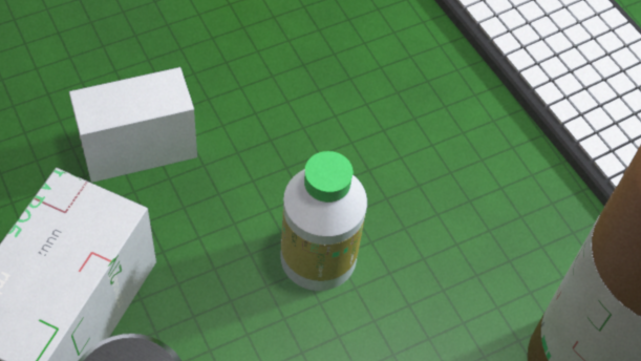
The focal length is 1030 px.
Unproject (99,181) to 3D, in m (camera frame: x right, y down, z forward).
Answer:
(-0.164, 0.000, 0.760)

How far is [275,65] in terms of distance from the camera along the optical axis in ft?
2.718

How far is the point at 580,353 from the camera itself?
0.618 m

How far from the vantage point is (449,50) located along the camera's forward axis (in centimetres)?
84.7

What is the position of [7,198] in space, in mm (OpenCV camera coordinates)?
(-228, 13, 747)

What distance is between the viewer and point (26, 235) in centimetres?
64.6

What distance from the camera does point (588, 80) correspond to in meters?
0.817

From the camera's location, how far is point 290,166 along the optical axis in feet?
2.549

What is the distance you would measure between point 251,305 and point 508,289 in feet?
0.599

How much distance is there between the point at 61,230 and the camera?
65.0cm

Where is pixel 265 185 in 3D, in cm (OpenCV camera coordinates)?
(-4.1, 0.4, 76.7)

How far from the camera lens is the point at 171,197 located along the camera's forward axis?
2.479 ft

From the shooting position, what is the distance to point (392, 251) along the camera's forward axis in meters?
0.743
